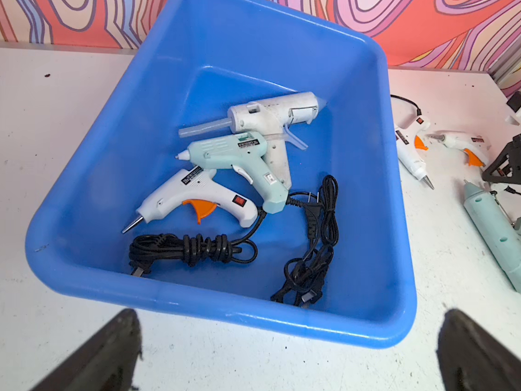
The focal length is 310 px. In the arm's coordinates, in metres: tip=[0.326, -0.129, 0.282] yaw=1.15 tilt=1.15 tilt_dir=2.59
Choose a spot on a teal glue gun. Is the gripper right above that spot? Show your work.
Teal glue gun: at (235, 152)
Going straight down, the gripper lands at: (215, 384)
Offset right in the image: about -0.008 m, ignoring height (the point only appears right of the landing spot because of the viewpoint)
Offset up in the image: about 0.219 m
Image right, in the arm's axes = (cos(yaw), sin(yaw)) = (cos(1.15), sin(1.15)) = (0.408, 0.913)
Image up, in the arm's axes = (-sin(yaw), cos(yaw)) = (-0.913, 0.408)
Move = offset right * image right + offset up * image up = -0.008 * (0.408, 0.913) + 0.219 * (-0.913, 0.408) = (-0.203, 0.082) m
Goal = tip + move = (0.326, -0.129) + (-0.203, 0.082) = (0.123, -0.047) m
Length of the move = sqrt((-0.203)^2 + 0.082^2) = 0.219 m
Lined up (within 0.02 m)? 0.219 >= 0.02, so no
